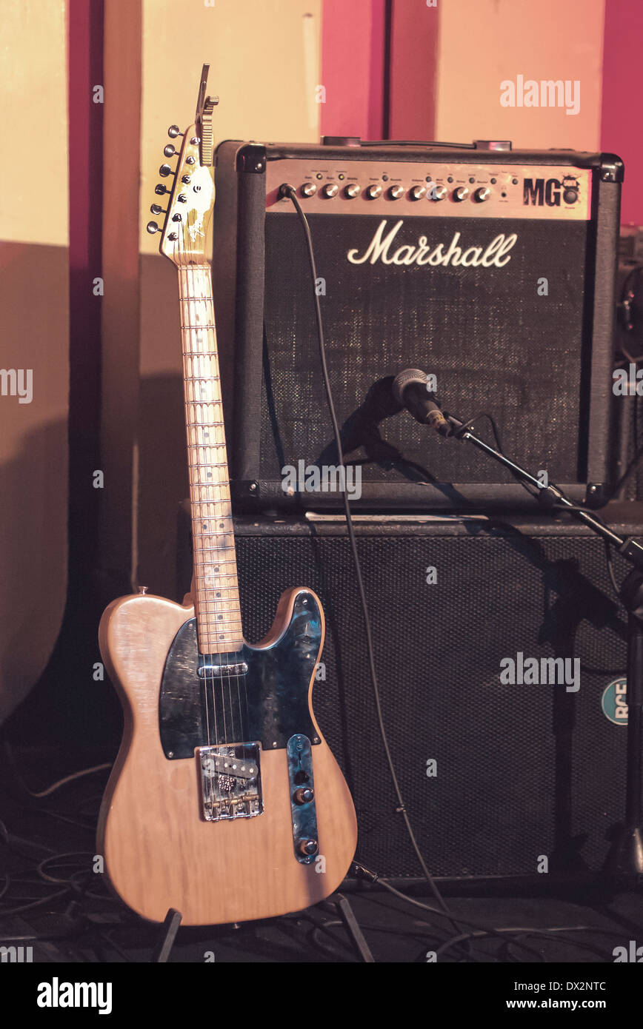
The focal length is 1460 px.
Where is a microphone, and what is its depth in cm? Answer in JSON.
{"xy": [419, 400], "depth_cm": 183.1}
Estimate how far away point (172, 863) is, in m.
1.68
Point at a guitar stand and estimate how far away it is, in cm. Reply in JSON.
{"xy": [332, 899], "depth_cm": 179.7}
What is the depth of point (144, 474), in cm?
249.8
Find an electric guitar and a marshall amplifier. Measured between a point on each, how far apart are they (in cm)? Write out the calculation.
Electric guitar: pixel (210, 689), depth ≈ 172.4 cm
Marshall amplifier: pixel (421, 306), depth ≈ 190.7 cm
Offset across the image ≈ 54.5 cm
Depth offset = 190.7 - 172.4 = 18.3 cm
Distance = √(offset across the image² + depth offset²) = √(54.5² + 18.3²) = 57.5 cm
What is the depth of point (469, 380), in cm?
191.7
